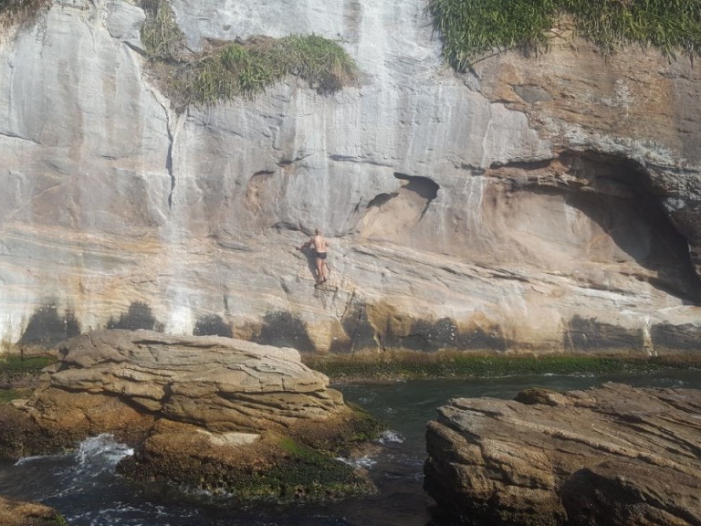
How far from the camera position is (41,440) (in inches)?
356

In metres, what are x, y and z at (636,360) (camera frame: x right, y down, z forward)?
(4.30, 1.46, 12.72)

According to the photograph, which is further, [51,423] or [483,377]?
[483,377]

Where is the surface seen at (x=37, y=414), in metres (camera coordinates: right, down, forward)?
(-3.38, 1.63, 9.20)

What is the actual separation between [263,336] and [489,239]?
380 centimetres

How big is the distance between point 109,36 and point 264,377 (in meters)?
5.95

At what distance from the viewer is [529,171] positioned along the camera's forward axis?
1302cm

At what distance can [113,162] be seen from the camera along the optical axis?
12.1m

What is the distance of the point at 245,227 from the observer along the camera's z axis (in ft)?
40.9

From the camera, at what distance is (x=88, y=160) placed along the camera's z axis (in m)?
12.0

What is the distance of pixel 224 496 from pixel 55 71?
23.0 feet

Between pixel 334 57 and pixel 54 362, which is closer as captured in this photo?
pixel 54 362

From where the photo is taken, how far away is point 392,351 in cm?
1242

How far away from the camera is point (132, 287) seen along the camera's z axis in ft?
39.7

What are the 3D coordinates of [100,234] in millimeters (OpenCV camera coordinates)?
(-3539, -408, 12062)

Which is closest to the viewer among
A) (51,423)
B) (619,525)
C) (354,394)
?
(619,525)

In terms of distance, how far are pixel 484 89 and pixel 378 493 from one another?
692cm

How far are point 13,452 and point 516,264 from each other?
768 cm

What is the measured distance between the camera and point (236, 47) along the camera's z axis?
12554 millimetres

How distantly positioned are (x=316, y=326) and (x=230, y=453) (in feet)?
14.3

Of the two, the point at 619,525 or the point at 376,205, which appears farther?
the point at 376,205

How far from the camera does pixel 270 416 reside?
8875 mm

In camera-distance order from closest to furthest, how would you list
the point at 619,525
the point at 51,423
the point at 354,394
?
the point at 619,525 < the point at 51,423 < the point at 354,394
